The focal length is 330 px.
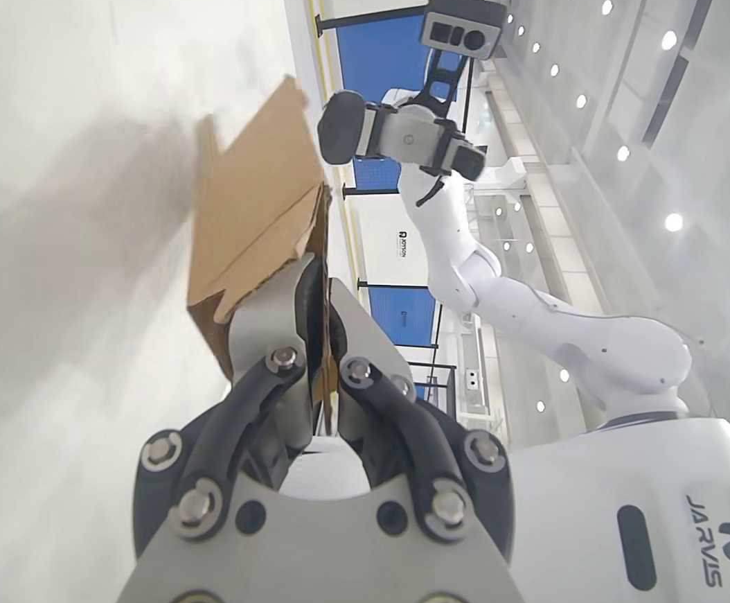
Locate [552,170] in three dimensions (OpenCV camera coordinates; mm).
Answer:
(3131, -2192, 5680)

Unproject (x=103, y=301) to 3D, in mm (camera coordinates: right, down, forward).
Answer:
(-159, 0, 183)

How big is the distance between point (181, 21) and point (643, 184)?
5.699 metres

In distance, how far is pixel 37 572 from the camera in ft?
0.476

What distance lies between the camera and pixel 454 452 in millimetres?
76

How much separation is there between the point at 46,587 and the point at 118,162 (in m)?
0.246

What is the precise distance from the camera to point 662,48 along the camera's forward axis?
12.124 feet

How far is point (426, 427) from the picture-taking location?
7.7 centimetres

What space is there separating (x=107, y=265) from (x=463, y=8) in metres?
0.333

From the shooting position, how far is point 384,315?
4.511m

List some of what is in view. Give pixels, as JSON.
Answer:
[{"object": "cardboard", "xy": [255, 202]}]

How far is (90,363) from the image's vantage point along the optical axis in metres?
0.177

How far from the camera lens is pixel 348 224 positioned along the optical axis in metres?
3.627

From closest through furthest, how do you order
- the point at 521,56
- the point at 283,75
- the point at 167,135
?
1. the point at 167,135
2. the point at 283,75
3. the point at 521,56

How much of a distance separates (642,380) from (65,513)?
1.967ft

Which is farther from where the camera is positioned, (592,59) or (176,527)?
(592,59)

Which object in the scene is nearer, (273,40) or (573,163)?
(273,40)

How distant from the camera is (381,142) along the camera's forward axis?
1.015 feet
